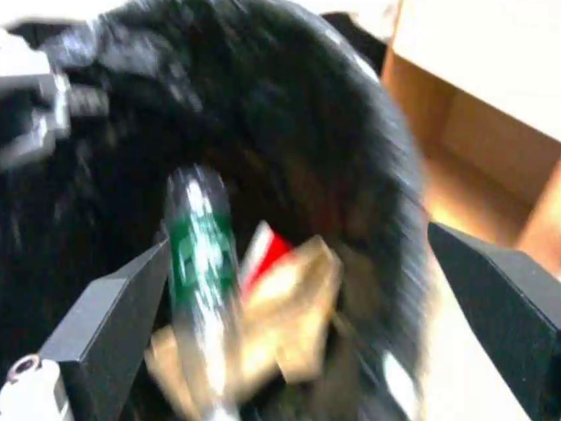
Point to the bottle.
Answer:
[199, 253]

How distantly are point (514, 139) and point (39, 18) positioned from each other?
1.012 metres

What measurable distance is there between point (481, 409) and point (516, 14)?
1.542ft

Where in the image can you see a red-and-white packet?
[268,256]

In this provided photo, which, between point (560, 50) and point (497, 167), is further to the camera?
point (497, 167)

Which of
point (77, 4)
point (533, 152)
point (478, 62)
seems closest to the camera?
point (77, 4)

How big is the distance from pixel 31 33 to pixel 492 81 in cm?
74.9

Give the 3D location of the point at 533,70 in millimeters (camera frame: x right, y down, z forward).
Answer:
(396, -165, 509)

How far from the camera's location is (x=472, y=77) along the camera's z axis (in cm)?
59.2

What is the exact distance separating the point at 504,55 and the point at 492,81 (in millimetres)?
35

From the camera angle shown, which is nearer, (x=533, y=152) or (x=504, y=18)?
(x=504, y=18)

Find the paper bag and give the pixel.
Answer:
(295, 314)

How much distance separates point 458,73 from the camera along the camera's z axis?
2.004 feet

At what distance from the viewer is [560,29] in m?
0.475

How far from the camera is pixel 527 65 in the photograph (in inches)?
20.32

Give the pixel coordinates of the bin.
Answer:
(275, 90)

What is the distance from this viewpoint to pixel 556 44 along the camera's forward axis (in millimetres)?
481

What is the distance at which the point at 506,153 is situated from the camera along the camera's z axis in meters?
0.841

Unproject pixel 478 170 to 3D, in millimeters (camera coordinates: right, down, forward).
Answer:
(542, -82, 892)

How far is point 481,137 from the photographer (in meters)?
0.889

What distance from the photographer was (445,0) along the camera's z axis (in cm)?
61.3
